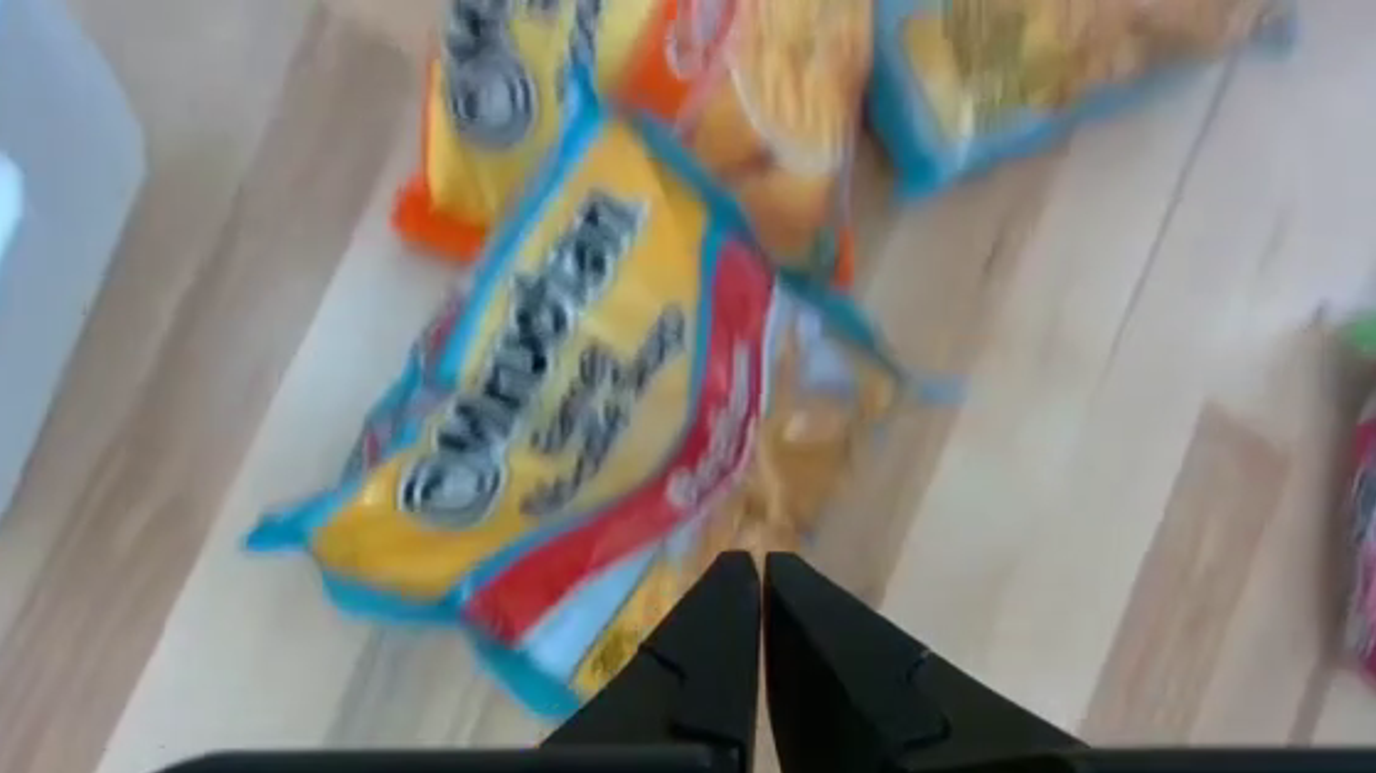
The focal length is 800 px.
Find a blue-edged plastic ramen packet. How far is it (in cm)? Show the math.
Position in the image: (631, 409)
Edges: (474, 634), (761, 253)
Span in pixels = sqrt((761 - 474)^2 + (634 - 253)^2) = 477 px
Physical span: about 10.9 cm
Distance from the camera = focal length * physical span / span in pixels = 800 * 10.9 / 477 = 18.3 cm
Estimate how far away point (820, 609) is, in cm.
8.6
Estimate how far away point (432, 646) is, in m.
0.205
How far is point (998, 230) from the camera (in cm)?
24.6
